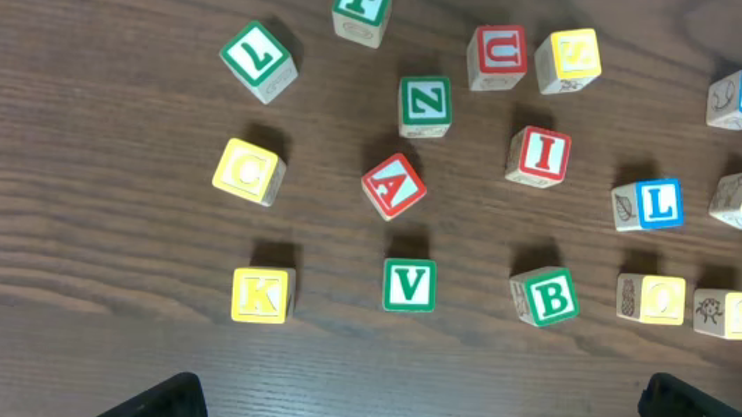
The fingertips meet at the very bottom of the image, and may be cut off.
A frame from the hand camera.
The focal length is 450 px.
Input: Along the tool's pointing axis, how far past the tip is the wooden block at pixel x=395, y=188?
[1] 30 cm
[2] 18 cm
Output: 2
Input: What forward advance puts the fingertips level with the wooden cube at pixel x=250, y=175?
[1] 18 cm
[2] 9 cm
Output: 1
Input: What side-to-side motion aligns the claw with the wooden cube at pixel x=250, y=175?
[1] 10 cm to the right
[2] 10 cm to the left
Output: 2
